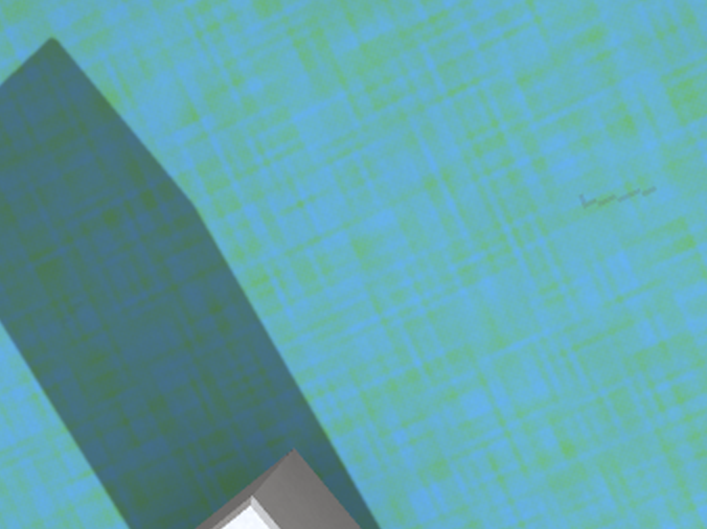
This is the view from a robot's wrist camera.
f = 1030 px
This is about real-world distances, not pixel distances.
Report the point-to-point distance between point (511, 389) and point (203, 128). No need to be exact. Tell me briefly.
Estimated: 63mm.
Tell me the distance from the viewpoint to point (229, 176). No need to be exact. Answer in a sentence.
It's 162mm away.
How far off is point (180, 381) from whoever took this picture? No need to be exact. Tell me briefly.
Around 164mm.
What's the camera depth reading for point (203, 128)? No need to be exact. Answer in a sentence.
Point (203, 128) sits about 162mm away.
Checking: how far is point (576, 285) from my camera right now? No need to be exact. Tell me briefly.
Roughly 156mm.
